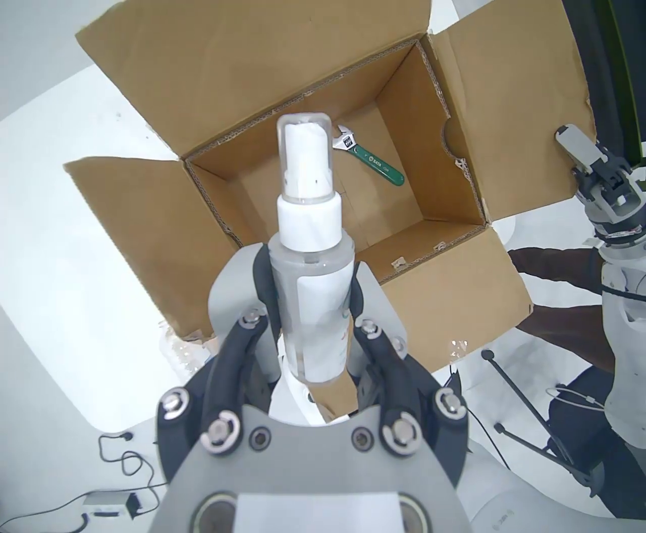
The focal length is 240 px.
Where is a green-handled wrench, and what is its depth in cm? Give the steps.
Position in the image: (370, 161)
Endpoints: (338, 136), (404, 176)
Apparent size = sqrt((404 - 338)**2 + (176 - 136)**2) = 77 px
Actual size ~ 13.5 cm
Distance = focal length * actual size / apparent size = 240 * 13.5 / 77 = 42.1 cm
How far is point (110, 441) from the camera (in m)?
1.116
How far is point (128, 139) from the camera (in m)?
0.375
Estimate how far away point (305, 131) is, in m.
0.082
